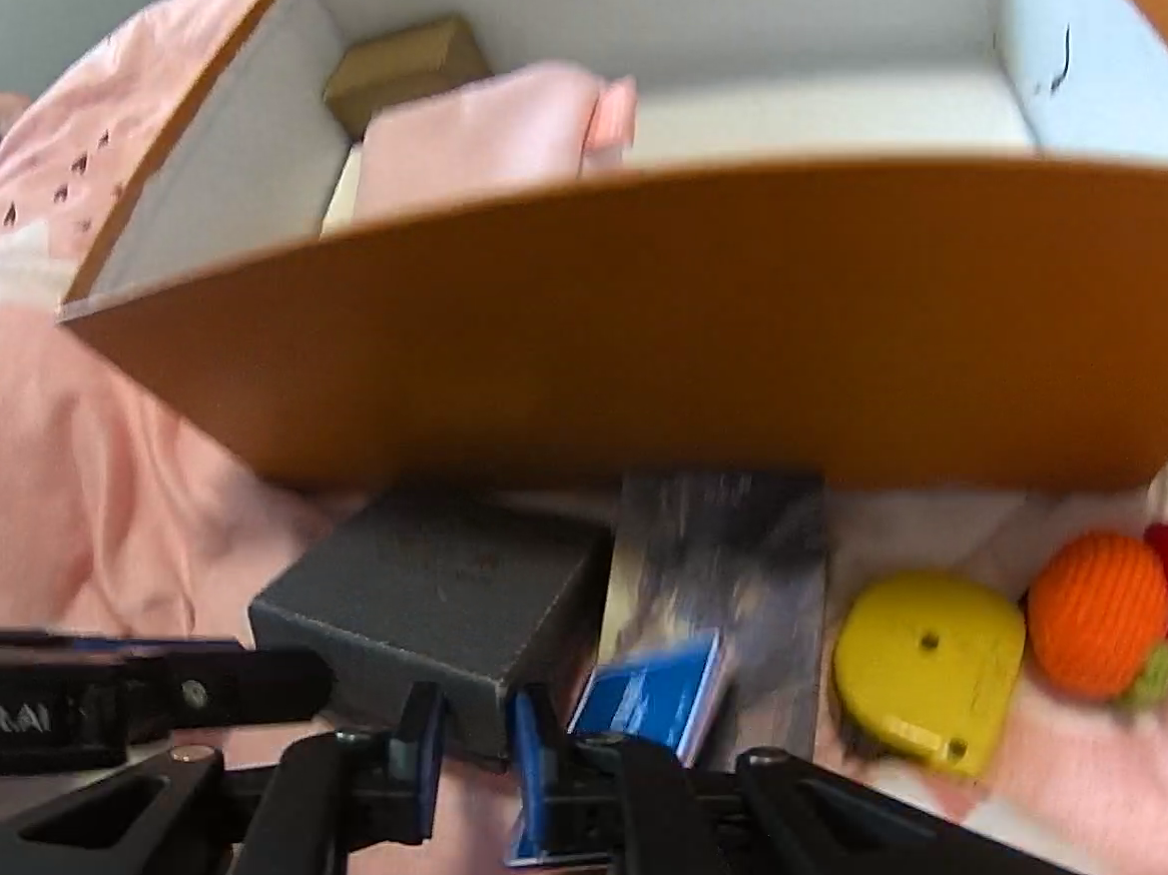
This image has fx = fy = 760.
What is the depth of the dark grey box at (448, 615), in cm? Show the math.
True size ≈ 7.8 cm
Endpoints: (293, 566), (577, 656)
Size in pixels = √((577 − 293)² + (656 − 566)²) = 298 px
Distance from the camera = focal length × true size ÷ size in pixels = 760 × 7.8 ÷ 298 = 19.9 cm
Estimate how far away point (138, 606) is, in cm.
24.8
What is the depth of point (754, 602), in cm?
17.7
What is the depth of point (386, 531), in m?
0.208
